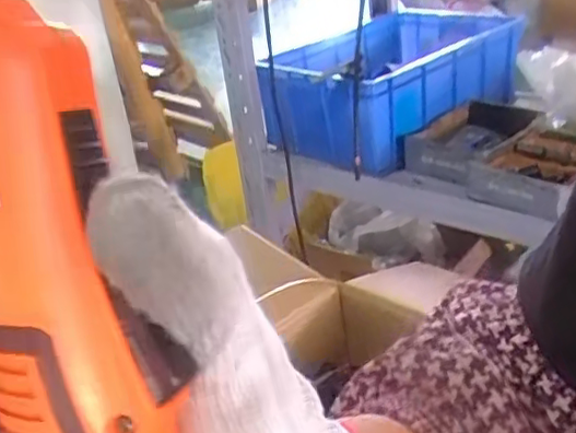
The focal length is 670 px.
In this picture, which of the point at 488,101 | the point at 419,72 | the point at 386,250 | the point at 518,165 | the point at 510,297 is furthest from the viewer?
the point at 386,250

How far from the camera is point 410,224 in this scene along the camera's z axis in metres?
1.663

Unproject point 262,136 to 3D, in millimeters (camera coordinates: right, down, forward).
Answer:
(-57, -183, 1519)

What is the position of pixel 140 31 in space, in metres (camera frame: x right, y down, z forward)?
(-0.576, -0.724, 2.589)

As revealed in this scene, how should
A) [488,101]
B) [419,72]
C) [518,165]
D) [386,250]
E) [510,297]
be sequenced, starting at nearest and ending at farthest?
[510,297] → [518,165] → [419,72] → [488,101] → [386,250]

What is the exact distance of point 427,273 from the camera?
0.894 metres

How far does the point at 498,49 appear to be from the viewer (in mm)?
1530

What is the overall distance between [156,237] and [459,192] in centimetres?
114.9

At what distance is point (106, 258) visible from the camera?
13.4cm

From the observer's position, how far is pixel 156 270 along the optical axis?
13.3 cm

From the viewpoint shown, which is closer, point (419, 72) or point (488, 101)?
point (419, 72)

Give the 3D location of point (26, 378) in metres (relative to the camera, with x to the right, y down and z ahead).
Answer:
(-0.056, 0.035, 0.144)

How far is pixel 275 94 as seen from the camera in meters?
1.367

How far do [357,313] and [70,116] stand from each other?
0.728m

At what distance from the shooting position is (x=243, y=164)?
1.537 metres

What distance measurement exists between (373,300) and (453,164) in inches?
20.48

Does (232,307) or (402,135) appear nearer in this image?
(232,307)

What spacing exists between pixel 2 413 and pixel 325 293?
26.51 inches

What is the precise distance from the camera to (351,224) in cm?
186.6

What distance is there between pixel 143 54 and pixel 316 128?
58.00 inches

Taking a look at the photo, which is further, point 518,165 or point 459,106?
point 459,106

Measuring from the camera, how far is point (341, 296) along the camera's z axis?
32.51 inches

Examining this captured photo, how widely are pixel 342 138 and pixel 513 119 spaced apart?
1.374 ft
